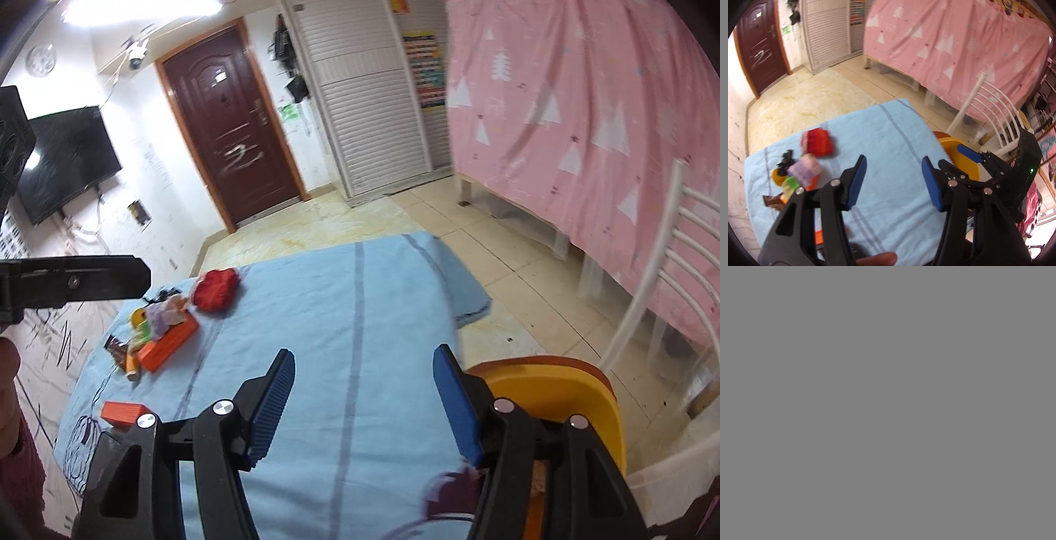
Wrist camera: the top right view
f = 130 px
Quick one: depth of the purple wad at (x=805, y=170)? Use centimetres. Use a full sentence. The image puts the purple wad at (x=805, y=170) at a depth of 16.9cm.
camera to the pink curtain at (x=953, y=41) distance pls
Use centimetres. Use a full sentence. The image puts the pink curtain at (x=953, y=41) at a depth of 87.6cm.
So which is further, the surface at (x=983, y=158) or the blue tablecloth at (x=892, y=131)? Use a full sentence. Depth comparison of the surface at (x=983, y=158) and the blue tablecloth at (x=892, y=131): the farther is the blue tablecloth at (x=892, y=131).
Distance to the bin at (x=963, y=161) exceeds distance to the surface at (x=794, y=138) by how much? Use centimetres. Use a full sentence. In this image, the bin at (x=963, y=161) is behind the surface at (x=794, y=138) by roughly 20.5cm.
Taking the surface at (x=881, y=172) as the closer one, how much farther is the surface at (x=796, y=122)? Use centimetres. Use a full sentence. The depth of the surface at (x=796, y=122) exceeds that of the surface at (x=881, y=172) by 87.1cm.
